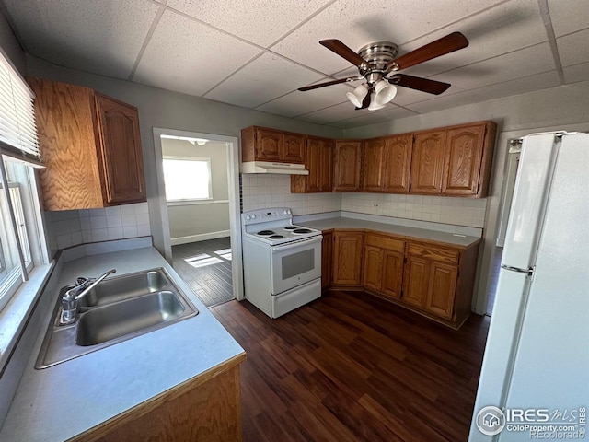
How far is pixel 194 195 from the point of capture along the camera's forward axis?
5754 millimetres

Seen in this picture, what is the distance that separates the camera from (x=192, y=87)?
7.06ft

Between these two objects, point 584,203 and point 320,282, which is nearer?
point 584,203

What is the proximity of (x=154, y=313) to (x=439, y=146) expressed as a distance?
301 cm

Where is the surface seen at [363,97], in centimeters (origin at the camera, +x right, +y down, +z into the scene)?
(44, -79, 153)

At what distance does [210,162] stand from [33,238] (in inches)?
184

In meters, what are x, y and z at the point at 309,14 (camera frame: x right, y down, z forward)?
(0.08, -1.03, 1.19)

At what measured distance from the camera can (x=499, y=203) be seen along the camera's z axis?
2482 millimetres

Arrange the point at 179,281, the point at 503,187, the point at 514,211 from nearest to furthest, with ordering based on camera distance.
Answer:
1. the point at 514,211
2. the point at 179,281
3. the point at 503,187

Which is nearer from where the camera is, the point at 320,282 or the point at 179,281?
the point at 179,281

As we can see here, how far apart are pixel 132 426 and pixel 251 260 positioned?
213cm

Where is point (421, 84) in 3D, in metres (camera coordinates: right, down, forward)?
(0.82, -0.88, 1.54)

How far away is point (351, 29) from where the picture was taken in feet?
4.27

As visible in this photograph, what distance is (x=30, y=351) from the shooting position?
2.99 ft

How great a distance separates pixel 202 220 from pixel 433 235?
4.98 metres

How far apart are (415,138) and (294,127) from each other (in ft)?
5.00

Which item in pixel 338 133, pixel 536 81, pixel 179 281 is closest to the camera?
pixel 179 281

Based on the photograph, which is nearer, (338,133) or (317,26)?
(317,26)

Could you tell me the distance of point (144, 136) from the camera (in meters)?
2.17

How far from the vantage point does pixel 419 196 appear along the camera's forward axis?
313 centimetres

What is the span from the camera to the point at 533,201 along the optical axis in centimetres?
83

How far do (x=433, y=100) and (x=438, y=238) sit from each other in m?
1.43

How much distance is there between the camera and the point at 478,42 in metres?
1.41
